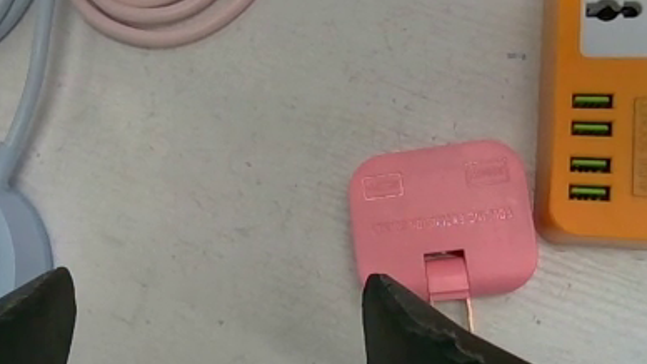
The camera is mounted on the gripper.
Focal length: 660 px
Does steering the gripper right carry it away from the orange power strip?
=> Nope.
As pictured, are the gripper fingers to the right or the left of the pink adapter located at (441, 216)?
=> Left.
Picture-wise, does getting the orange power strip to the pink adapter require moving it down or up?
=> Down.
